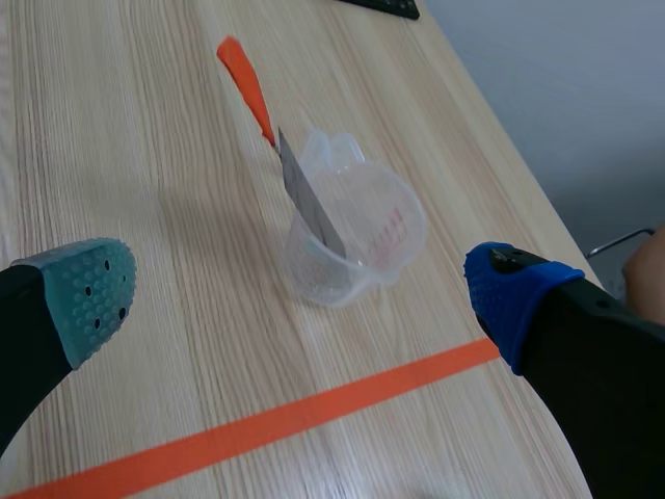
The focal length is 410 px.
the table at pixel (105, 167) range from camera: 30.3 centimetres
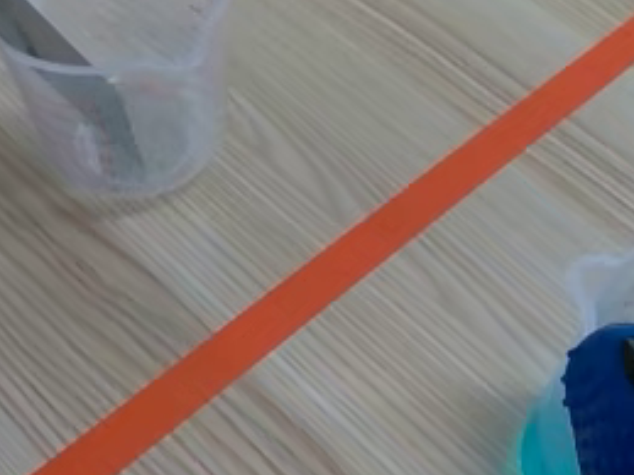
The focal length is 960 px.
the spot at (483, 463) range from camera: 34.3 centimetres
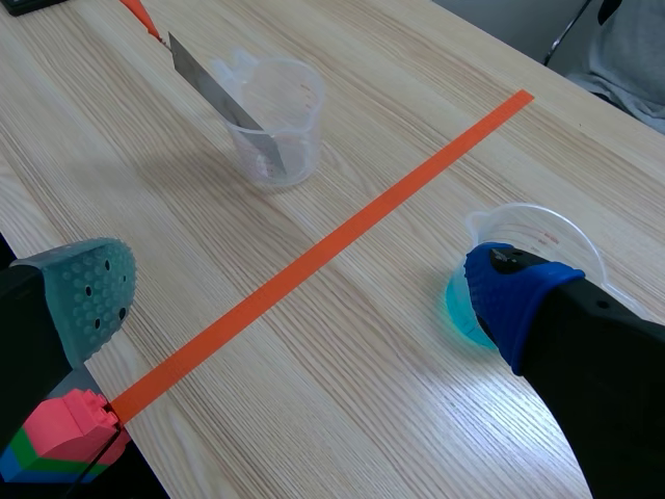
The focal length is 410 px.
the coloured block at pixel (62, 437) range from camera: 25.6 centimetres
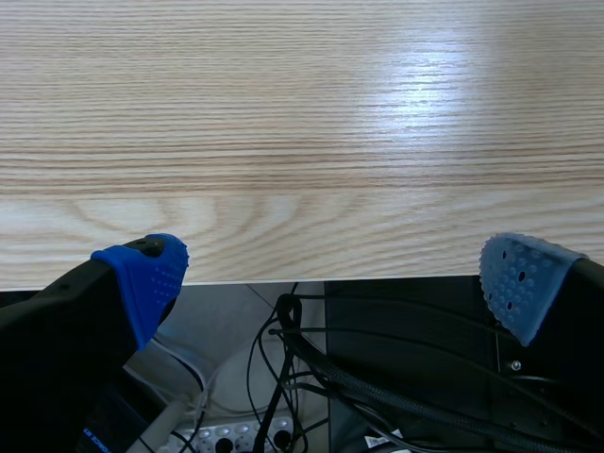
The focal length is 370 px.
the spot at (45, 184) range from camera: 14.5 centimetres
